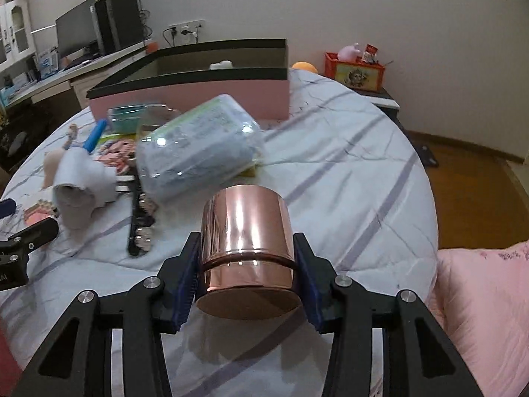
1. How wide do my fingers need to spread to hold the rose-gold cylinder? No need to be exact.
0.04m.
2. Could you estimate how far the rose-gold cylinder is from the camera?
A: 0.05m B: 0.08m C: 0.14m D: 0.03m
B
